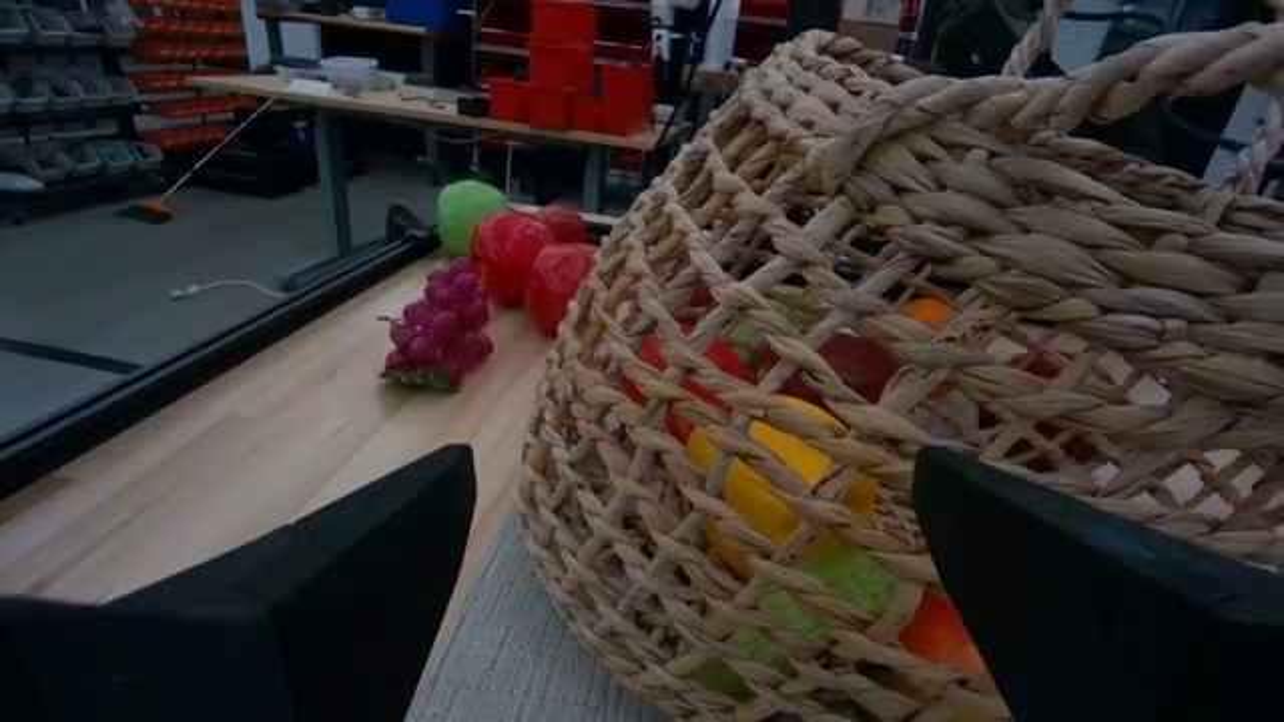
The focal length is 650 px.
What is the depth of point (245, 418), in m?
0.391
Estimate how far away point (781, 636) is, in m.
0.170
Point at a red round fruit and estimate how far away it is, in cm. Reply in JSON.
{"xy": [564, 263], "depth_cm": 53.1}
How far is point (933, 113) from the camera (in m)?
0.142
